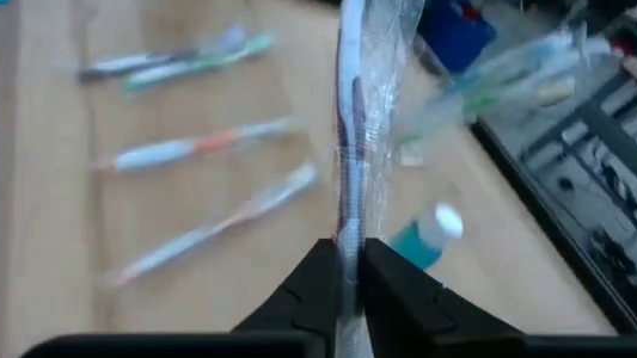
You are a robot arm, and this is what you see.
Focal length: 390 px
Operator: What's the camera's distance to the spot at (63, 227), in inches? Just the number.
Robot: 9
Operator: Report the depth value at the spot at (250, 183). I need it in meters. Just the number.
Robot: 0.32
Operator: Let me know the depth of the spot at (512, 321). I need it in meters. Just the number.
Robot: 0.37
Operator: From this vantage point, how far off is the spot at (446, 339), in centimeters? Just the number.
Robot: 6
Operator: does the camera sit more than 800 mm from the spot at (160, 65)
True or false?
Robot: False
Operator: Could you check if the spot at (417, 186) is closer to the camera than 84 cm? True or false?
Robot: True
